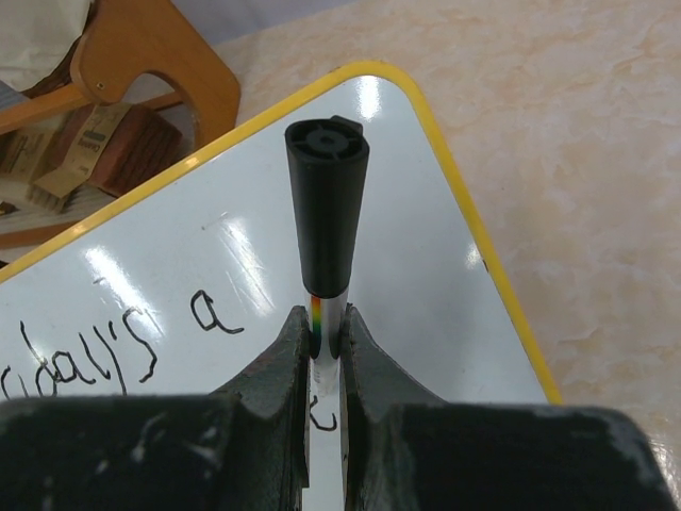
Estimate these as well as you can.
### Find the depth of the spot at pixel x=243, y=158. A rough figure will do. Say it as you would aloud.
eighteen centimetres

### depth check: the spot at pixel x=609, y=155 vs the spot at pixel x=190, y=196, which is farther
the spot at pixel x=609, y=155

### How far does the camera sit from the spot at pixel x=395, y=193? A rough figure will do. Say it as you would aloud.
eighteen centimetres

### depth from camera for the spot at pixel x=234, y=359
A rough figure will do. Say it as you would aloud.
twenty-one centimetres

